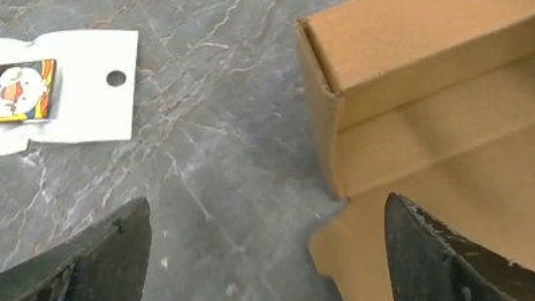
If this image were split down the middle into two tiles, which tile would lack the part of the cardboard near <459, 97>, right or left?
left
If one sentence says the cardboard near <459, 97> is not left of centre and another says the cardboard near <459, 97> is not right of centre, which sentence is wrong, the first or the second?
the second
